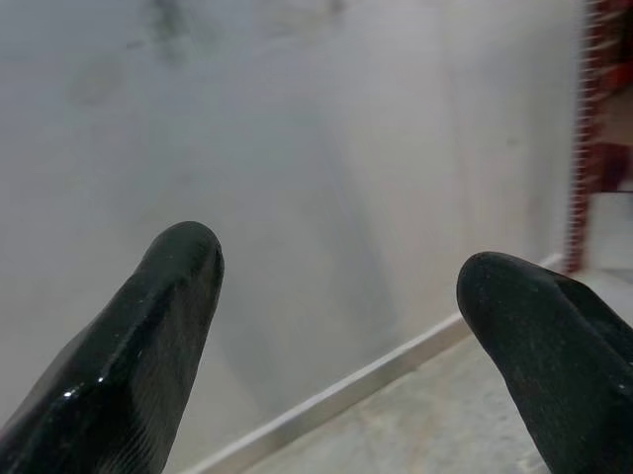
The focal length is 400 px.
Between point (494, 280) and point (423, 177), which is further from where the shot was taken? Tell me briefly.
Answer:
Of the pair point (423, 177) and point (494, 280), the one farther out is point (423, 177).
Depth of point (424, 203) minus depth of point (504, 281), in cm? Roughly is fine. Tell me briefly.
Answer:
In this image, point (424, 203) is behind point (504, 281) by roughly 72 centimeters.
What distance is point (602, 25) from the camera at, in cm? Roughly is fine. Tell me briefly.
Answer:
Point (602, 25) appears at a camera distance of 78 centimeters.
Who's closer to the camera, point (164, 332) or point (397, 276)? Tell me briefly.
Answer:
Of the two, point (164, 332) and point (397, 276), the one nearest the camera is point (164, 332).
